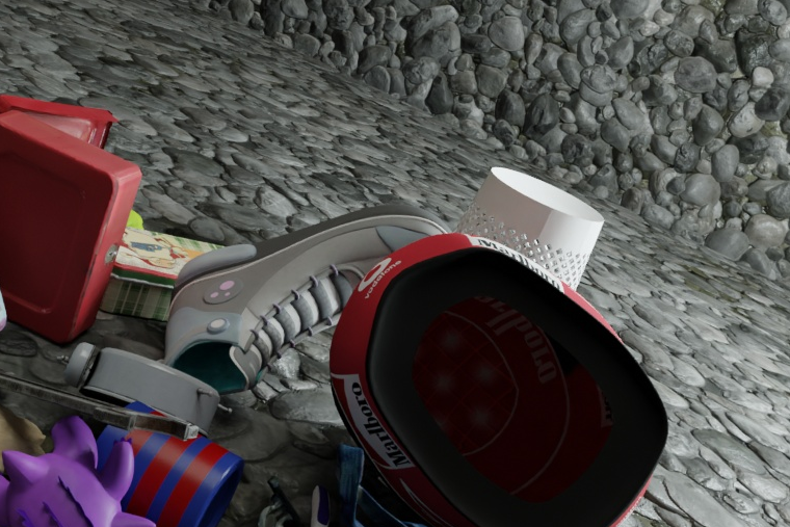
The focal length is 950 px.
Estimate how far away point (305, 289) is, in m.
0.730
